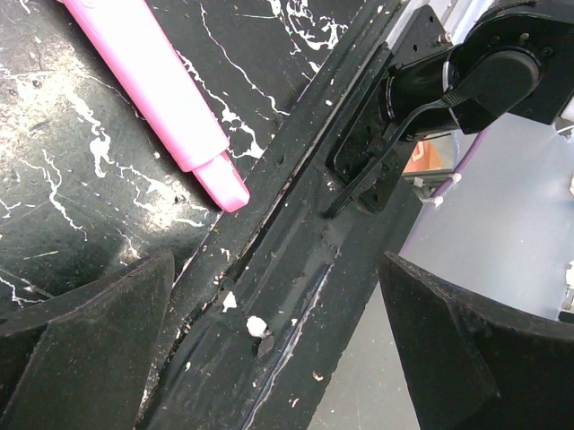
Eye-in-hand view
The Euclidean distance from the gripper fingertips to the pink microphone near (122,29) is thirteen centimetres.
